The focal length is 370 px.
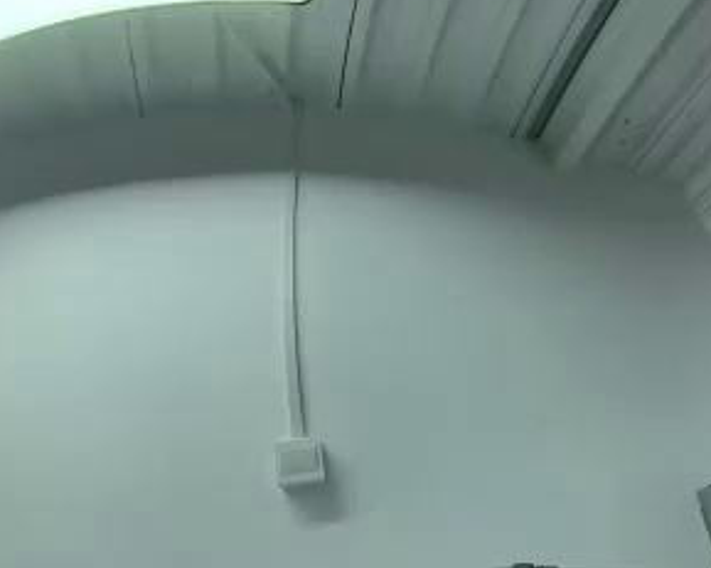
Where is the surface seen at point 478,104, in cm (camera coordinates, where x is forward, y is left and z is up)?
(142.6, -42.2, 72.8)

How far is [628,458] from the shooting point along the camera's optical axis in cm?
67.5

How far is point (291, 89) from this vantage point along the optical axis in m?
1.400

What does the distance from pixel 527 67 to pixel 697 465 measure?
1.532m

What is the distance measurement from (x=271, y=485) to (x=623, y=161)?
1.981 metres

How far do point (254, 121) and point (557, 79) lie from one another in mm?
1099

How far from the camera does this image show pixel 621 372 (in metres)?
0.834

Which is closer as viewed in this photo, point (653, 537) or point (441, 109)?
point (653, 537)

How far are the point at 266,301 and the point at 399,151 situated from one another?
2.345ft

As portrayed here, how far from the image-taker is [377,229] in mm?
1083

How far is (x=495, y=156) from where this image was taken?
1395mm

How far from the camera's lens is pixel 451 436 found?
727 mm

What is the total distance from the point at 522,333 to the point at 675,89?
1.408 m

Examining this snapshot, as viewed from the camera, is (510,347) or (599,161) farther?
(599,161)

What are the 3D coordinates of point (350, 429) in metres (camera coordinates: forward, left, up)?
(0.739, 0.023, -0.286)

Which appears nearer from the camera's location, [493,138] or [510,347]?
[510,347]

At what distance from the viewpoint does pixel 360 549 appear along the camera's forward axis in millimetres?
594

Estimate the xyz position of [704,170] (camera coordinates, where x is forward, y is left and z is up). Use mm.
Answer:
(1484, -1796, 797)

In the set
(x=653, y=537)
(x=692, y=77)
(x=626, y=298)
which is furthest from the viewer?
(x=692, y=77)

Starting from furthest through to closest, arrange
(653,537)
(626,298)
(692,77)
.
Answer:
1. (692,77)
2. (626,298)
3. (653,537)

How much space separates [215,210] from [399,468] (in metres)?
0.824

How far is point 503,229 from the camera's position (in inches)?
44.78

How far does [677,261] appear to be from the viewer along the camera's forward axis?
1187 millimetres
